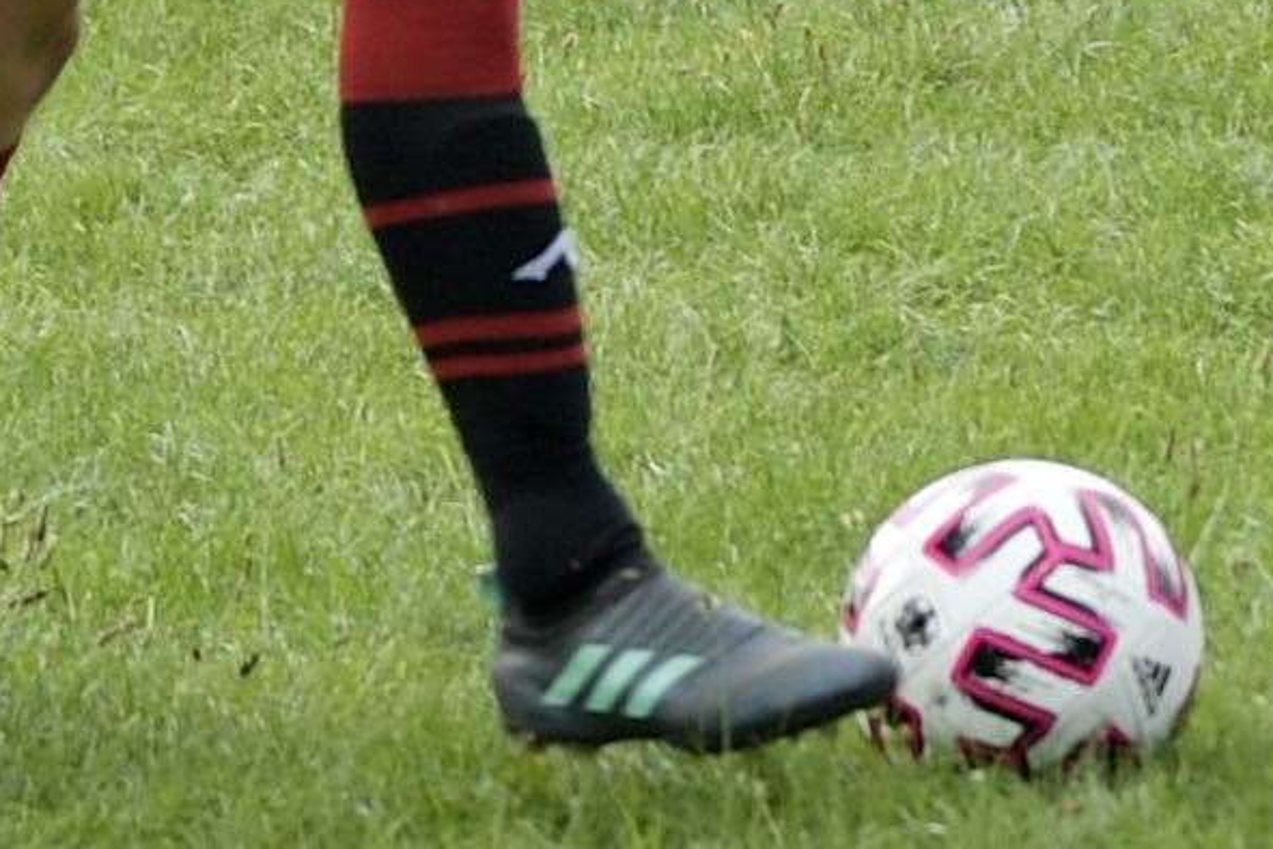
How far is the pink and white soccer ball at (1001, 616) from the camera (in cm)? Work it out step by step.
Edge pixels: (841, 621), (1203, 621)
Real span ~ 28.2 cm
Span in pixels = 1203 - 841 = 362 px
Focal length ~ 9150 px
Distance from the camera = focal length * real span / span in pixels = 9150 * 28.2 / 362 = 712.8 cm
